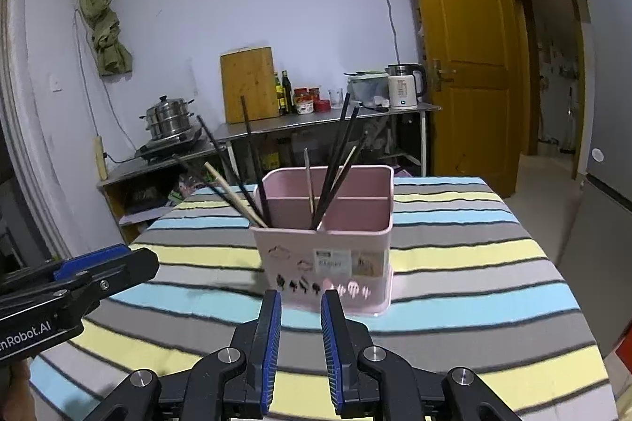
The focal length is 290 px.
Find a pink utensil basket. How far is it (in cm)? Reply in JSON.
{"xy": [343, 256], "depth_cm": 27.8}
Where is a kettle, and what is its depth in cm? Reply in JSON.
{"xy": [403, 90], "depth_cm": 124.7}
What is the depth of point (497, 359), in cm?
21.1
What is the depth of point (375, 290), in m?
0.291
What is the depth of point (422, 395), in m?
0.065
